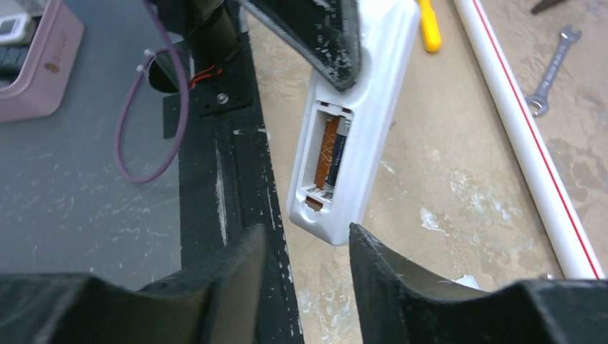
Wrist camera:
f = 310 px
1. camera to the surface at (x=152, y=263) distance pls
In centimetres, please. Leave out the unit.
31.9
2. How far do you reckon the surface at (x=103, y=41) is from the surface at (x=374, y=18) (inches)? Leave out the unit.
19.5
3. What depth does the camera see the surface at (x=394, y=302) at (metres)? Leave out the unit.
0.069
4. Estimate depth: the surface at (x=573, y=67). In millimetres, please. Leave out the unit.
343
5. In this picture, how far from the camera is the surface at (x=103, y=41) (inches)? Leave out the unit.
18.5
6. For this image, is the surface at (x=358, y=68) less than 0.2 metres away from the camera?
Yes
